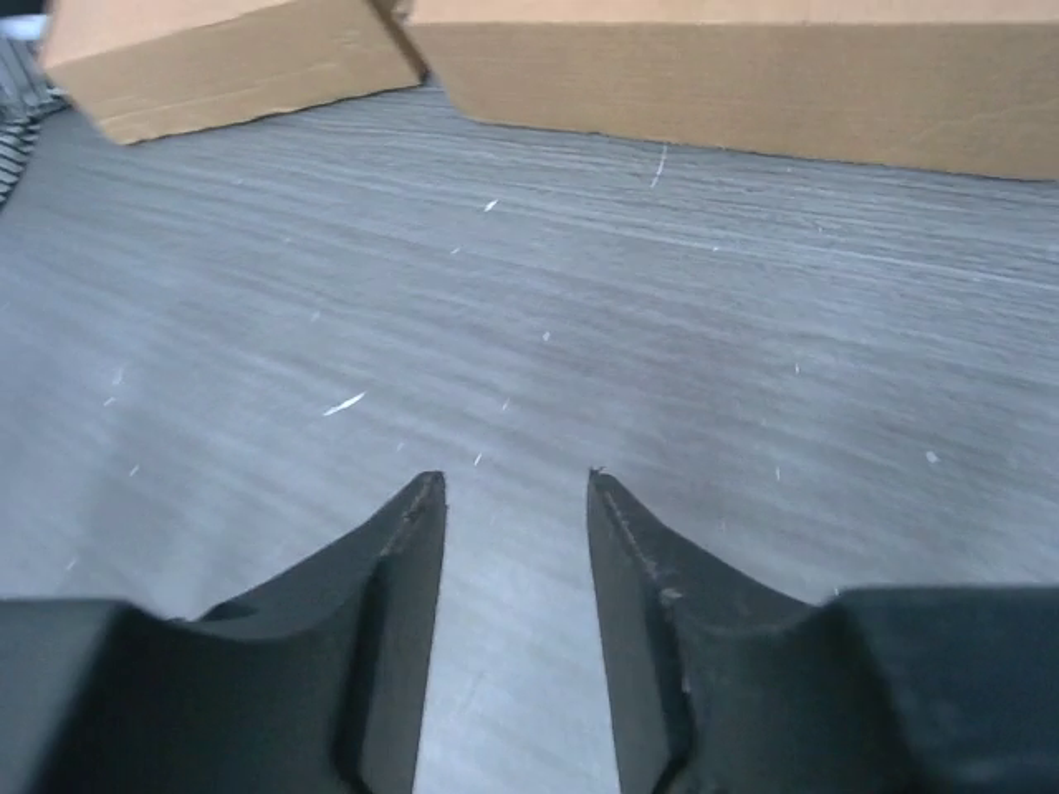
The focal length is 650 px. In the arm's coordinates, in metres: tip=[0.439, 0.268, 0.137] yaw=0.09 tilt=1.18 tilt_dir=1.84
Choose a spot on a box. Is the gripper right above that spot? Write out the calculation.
Box: at (162, 66)
Where the gripper would land: (636, 524)
Gap right in the picture ≈ -0.249 m
Gap up in the picture ≈ 0.264 m
Picture right, in the arm's axes = (cos(yaw), sin(yaw)) = (cos(0.09), sin(0.09)) = (0.996, 0.090)
Picture up, in the arm's axes = (-sin(yaw), cos(yaw)) = (-0.090, 0.996)
Move = gap right · picture right + gap up · picture up = -0.249 · (0.996, 0.090) + 0.264 · (-0.090, 0.996) = (-0.272, 0.241) m
Goal = tip + move = (0.439, 0.268) + (-0.272, 0.241) = (0.167, 0.509) m
Distance to move = √((-0.272)² + 0.241²) = 0.363 m
Lined up (within 0.02 m)? 0.363 ≥ 0.02, so no
